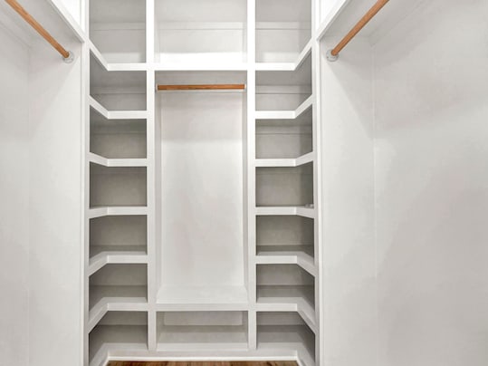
What's the camera's distance to the white shelf board near <201, 66>? Give it in feet. Round it. Tell me briefly. Answer: I'd say 8 feet.
Length of the white shelf board near <201, 66>? Give it in feet. Round it. Tell me briefly. Answer: Around 2 feet, longest side.
Can you estimate how long the wood grain rod near <201, 86> is? Give it in feet. Round it. Tell me briefly. Answer: Around 2 feet long.
